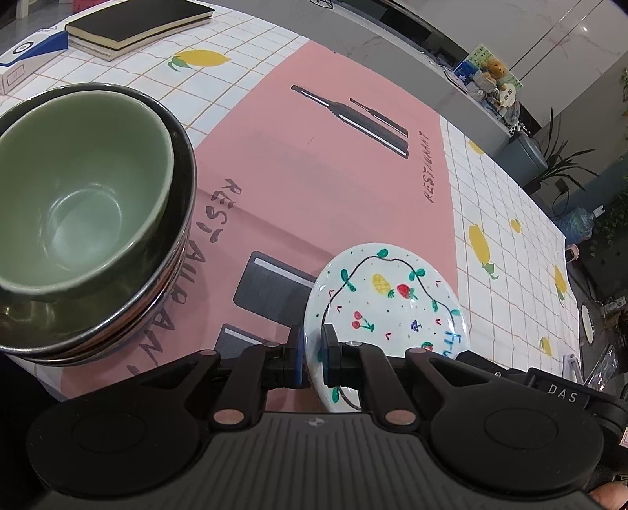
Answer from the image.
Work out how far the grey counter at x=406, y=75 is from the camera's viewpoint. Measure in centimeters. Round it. 122
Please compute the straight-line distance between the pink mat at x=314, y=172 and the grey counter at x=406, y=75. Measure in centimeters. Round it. 137
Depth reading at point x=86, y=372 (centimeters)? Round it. 12
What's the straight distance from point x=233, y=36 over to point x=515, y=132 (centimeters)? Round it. 167
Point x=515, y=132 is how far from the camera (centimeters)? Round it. 130
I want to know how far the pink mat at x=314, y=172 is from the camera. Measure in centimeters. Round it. 27
